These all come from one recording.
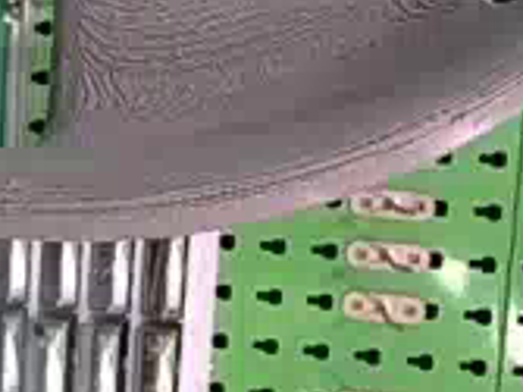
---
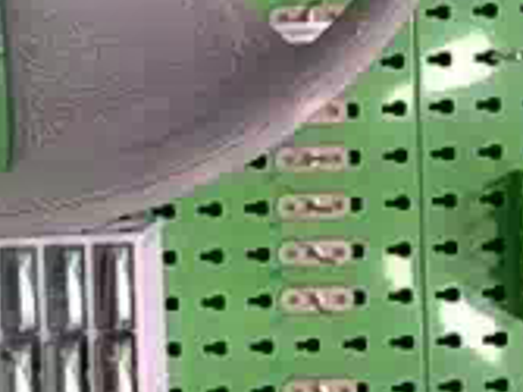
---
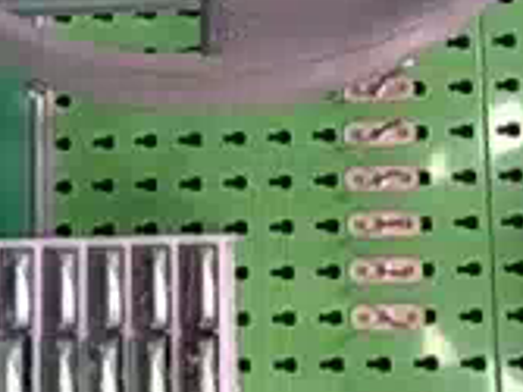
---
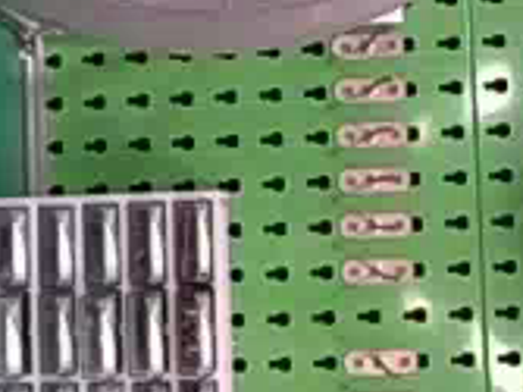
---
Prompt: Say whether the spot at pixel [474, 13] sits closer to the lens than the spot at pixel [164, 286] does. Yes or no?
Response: no

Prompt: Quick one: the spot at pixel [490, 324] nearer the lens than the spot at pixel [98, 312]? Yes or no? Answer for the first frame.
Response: no

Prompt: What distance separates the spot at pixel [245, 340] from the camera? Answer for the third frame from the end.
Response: I'd estimate 28.5 inches.

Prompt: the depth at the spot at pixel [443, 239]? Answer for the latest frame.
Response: It's 29.6 inches away.

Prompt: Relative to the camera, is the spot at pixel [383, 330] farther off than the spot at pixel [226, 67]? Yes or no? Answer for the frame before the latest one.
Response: yes

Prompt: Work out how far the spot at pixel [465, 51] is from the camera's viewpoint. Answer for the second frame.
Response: Roughly 28.4 inches.

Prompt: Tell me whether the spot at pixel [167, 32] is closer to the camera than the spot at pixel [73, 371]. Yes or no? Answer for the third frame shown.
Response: no

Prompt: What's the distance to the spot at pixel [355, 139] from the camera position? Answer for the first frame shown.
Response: It's 4.4 inches away.

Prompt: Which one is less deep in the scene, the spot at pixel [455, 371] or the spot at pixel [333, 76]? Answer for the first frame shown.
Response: The nearer one is the spot at pixel [333, 76].

